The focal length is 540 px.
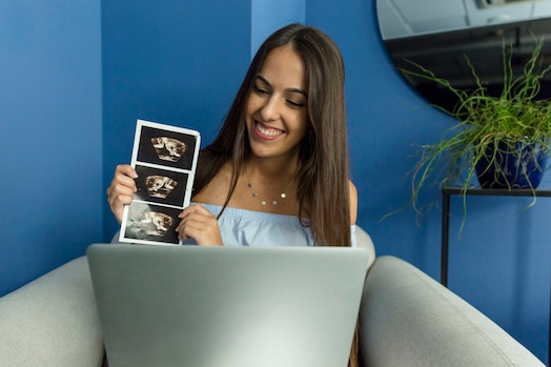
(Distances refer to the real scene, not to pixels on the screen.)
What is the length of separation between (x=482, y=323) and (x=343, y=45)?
1196 millimetres

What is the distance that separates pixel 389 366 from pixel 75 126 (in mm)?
1108

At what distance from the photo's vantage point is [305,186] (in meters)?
1.30

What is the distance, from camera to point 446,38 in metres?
1.78

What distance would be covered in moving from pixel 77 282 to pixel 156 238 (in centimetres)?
32

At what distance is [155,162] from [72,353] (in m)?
0.41

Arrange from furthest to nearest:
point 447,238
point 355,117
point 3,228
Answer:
point 355,117 → point 447,238 → point 3,228

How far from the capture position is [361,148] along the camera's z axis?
189cm

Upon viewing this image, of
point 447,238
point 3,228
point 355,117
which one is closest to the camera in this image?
point 3,228

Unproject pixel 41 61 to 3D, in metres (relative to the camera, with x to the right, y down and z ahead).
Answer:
(-0.61, -0.32, 1.40)

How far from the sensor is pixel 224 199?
1327mm

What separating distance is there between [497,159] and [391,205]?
1.49 ft

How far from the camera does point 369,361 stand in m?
1.17

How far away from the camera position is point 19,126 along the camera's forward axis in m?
1.31

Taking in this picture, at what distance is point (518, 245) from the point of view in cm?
176

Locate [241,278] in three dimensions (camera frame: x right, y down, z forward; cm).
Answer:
(-4, 12, 66)

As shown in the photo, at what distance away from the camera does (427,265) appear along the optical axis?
186 centimetres

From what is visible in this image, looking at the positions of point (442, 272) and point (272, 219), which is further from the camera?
point (442, 272)

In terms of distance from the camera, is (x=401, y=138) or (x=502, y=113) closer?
(x=502, y=113)

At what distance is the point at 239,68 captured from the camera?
1593mm

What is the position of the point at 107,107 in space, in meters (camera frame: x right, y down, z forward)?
(-0.54, -0.24, 1.73)

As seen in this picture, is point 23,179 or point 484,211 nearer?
point 23,179

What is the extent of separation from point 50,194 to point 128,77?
46 centimetres
